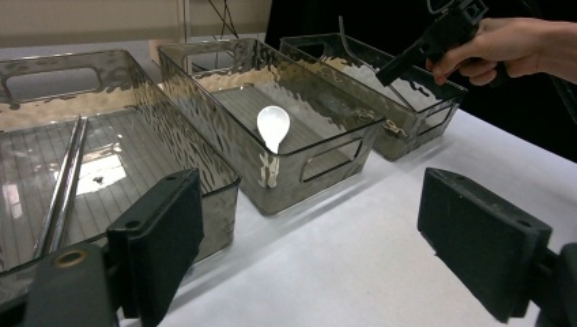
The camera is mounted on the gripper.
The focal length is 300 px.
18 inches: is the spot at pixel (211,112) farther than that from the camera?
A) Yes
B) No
B
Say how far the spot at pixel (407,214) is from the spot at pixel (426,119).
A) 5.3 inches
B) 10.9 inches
A
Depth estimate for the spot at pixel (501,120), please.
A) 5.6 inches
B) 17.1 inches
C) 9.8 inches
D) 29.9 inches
D
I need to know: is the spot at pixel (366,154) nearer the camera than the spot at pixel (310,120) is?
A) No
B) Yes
B
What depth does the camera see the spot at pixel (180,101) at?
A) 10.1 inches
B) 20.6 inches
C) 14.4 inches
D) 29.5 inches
C
